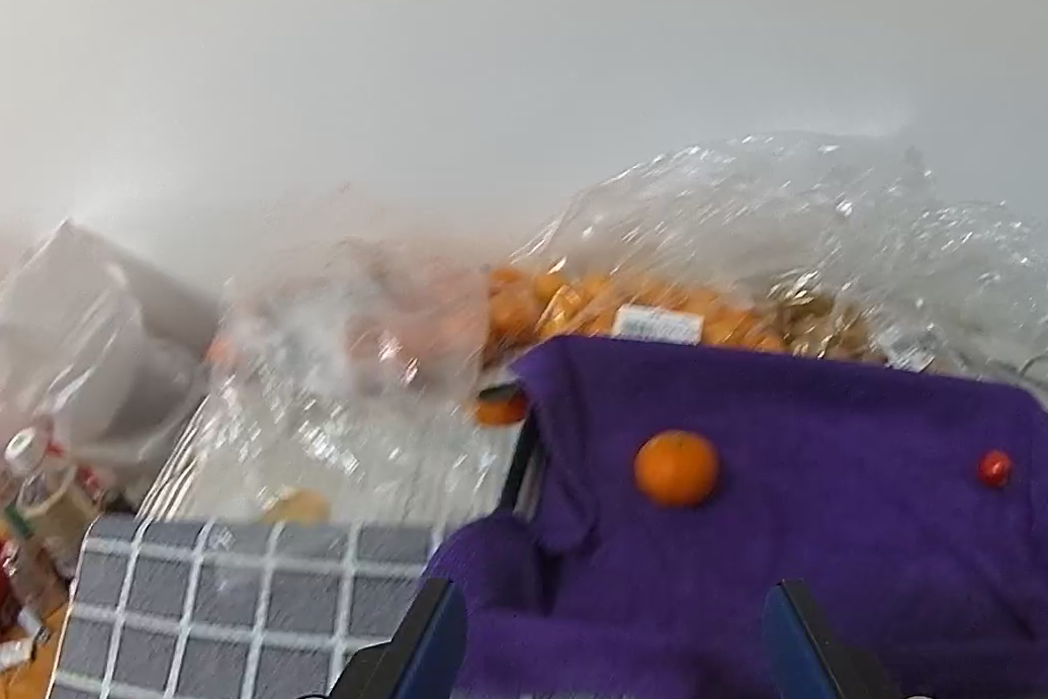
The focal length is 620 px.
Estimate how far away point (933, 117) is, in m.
0.409
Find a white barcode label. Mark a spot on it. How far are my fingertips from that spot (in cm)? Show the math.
Where the fingertips would meet: at (615, 593), depth ≈ 13.1 cm
White barcode label: at (638, 320), depth ≈ 40.3 cm
Forward = object depth − fingertip depth = 40.3 − 13.1 = 27.2 cm
Right of the fingertips ≈ 1.5 cm
Down from the fingertips ≈ -10.8 cm
Total distance = √(forward² + right² + down²) = √(27.2² + 1.5² + (-10.8)²) = 29.3 cm
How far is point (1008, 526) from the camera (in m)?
0.309
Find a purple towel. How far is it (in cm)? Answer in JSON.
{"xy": [976, 589], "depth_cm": 27.6}
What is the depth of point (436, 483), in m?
0.315
